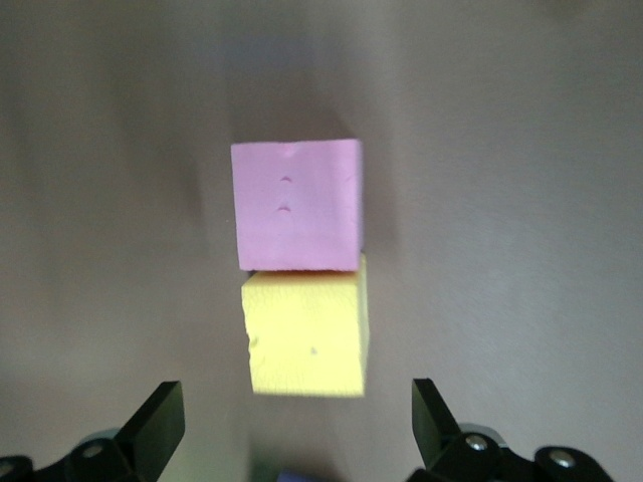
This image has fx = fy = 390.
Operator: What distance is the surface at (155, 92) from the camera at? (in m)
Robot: about 0.24 metres
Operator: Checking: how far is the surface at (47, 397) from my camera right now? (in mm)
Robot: about 307 millimetres
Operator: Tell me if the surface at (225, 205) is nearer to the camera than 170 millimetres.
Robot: no
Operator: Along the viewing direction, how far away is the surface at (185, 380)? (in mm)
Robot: about 283 millimetres
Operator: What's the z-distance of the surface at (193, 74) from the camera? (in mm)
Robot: about 239 millimetres
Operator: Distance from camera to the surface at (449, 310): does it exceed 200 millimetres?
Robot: yes
